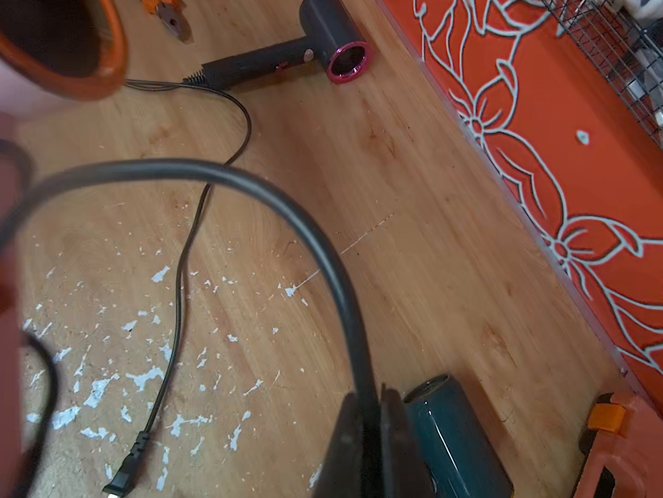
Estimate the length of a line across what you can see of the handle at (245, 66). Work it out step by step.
True span ≈ 15.0 cm
Opposite edges: (205, 78), (311, 48)
Span in the image = √((311 − 205)² + (78 − 48)²) = 110 px
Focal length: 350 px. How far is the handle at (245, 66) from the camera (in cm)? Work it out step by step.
Distance = focal length × true span / span in the image = 350 × 15.0 / 110 = 47.7 cm
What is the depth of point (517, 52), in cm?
50.6
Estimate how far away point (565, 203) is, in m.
0.53
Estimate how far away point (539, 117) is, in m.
0.52
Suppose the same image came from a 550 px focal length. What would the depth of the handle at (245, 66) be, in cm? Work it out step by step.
Distance = focal length × true span / span in the image = 550 × 15.0 / 110 = 75.0 cm
